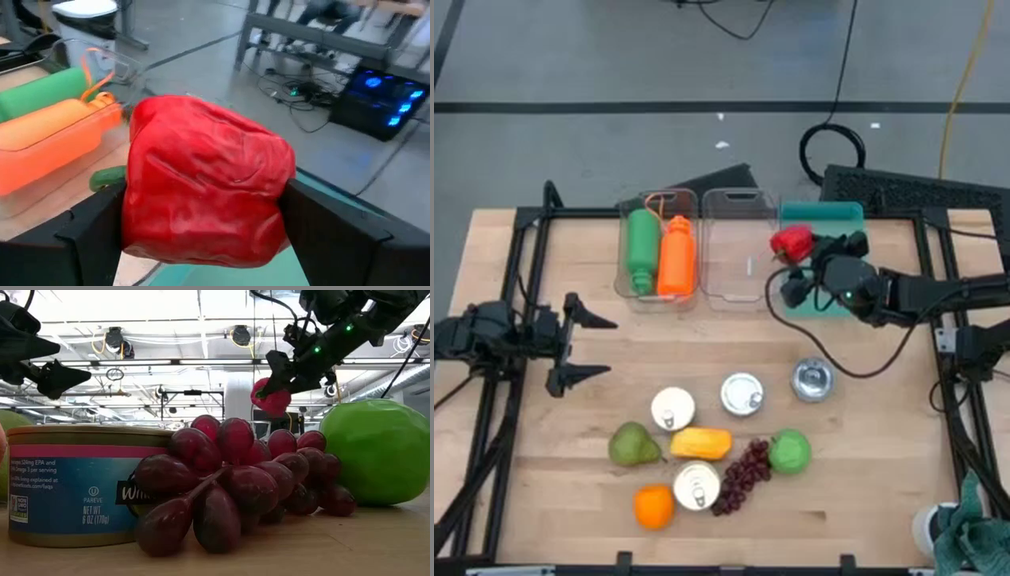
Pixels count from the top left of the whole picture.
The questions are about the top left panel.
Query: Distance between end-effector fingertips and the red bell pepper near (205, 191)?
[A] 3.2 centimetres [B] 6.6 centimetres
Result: A
